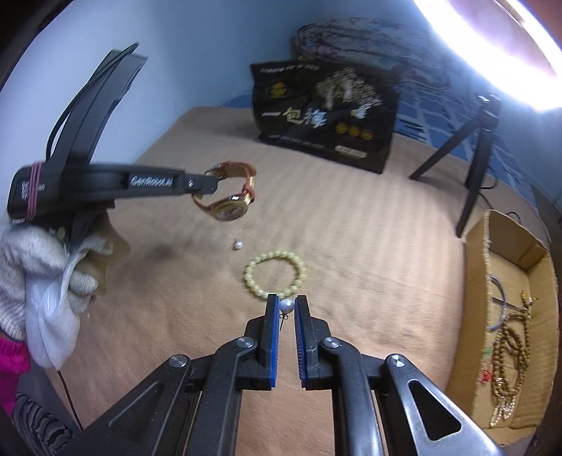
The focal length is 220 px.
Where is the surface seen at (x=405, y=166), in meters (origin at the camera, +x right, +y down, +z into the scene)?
(0.210, -0.133, 0.310)

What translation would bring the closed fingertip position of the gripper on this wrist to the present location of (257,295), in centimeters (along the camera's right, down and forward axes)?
(-2.7, 1.6, 8.7)

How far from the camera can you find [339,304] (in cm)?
20.3

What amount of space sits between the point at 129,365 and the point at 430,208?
1.471ft

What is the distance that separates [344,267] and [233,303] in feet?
0.404

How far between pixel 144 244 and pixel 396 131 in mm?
545

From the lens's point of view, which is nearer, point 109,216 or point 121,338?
point 121,338

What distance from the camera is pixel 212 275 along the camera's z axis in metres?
0.235

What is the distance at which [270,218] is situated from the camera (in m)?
0.271

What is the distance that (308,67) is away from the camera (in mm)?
237

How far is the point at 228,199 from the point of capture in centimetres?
17.2

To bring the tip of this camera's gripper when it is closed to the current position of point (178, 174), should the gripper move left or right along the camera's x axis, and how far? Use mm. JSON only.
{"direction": "left", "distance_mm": 68}

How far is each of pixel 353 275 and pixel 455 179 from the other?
29.4cm

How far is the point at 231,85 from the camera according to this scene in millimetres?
574

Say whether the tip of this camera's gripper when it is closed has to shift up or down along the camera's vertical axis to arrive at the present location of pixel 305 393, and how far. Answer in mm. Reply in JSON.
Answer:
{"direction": "down", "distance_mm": 97}

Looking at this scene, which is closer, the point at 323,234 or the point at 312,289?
the point at 312,289

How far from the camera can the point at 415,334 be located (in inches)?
6.84

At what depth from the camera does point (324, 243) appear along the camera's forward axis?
0.798 feet

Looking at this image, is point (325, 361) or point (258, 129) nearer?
point (325, 361)

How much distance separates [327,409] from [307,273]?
0.140 meters

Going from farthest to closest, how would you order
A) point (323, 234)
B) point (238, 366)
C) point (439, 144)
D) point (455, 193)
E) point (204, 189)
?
point (439, 144)
point (455, 193)
point (323, 234)
point (204, 189)
point (238, 366)

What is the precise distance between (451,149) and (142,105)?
0.632 m

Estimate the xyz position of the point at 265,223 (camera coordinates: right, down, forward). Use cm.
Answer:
(-2.2, -2.6, 26.8)

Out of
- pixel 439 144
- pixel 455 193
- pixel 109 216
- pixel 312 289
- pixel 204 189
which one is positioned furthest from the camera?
pixel 439 144

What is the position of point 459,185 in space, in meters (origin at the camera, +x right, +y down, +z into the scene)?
(0.318, -0.105, 0.281)

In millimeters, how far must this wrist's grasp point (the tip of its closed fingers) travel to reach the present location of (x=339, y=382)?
77

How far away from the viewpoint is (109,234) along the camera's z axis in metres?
0.114
